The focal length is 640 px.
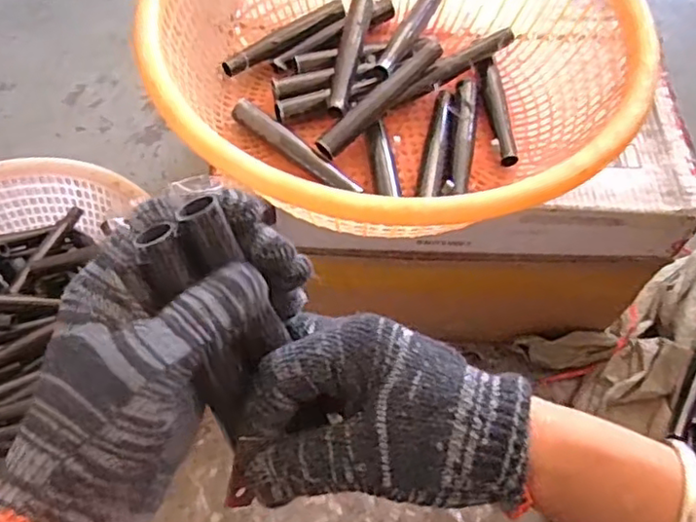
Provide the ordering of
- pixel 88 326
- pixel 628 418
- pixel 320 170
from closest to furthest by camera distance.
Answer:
pixel 88 326, pixel 320 170, pixel 628 418

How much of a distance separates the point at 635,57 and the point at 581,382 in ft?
1.370

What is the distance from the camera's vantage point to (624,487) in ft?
0.827

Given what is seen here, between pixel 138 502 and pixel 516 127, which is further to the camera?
pixel 516 127

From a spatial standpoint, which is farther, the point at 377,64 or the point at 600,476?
the point at 377,64

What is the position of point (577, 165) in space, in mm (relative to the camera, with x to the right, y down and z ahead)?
(149, -63, 426)

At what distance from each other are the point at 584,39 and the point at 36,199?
26.33 inches

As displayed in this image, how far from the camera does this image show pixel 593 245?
0.599 meters

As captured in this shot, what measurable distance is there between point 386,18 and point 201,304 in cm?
51.6

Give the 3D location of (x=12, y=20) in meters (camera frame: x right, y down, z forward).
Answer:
(-0.582, -0.416, 1.048)

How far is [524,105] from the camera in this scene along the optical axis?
62.6cm

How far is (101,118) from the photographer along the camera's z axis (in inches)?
38.42

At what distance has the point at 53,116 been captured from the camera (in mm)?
967

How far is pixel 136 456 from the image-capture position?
0.225 metres

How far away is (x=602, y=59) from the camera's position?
56.4 cm

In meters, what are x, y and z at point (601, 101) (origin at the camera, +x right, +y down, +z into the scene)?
(0.210, -0.133, 0.543)

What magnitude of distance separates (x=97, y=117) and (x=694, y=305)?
874mm

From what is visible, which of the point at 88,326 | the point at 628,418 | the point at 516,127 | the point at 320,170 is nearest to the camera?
the point at 88,326

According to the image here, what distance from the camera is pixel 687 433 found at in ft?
2.434

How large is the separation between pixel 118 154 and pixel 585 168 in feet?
2.395

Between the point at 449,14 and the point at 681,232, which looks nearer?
the point at 681,232

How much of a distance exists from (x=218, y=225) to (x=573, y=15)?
0.485 metres

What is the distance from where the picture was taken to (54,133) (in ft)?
3.121
